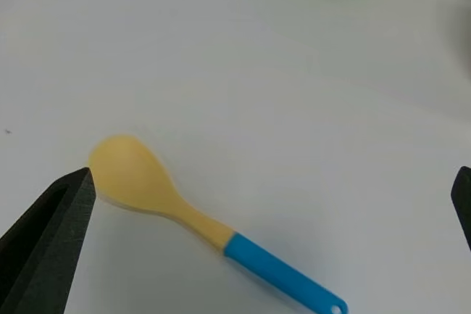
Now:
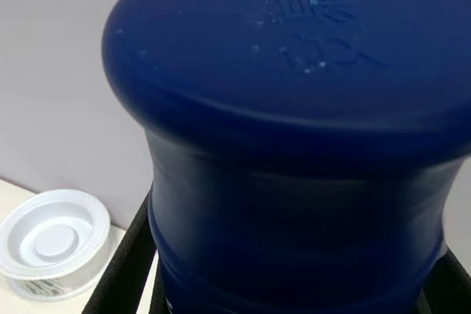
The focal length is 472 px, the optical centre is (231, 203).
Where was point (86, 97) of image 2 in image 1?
out of view
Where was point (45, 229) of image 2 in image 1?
out of view
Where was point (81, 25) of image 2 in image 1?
out of view
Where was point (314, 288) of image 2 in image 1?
moved
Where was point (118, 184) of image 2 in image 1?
out of view
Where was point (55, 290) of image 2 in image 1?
out of view
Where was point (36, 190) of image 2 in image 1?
out of view
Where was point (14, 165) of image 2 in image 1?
out of view
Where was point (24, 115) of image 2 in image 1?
out of view
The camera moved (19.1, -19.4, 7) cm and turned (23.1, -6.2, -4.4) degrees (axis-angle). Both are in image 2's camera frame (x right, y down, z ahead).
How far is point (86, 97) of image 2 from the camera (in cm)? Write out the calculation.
In image 1: out of view, so can't triangulate
Depth by eye ≈ 36.2 cm
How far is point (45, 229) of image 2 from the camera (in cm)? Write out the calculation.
In image 1: out of view, so can't triangulate
Depth by eye ≈ 44.7 cm
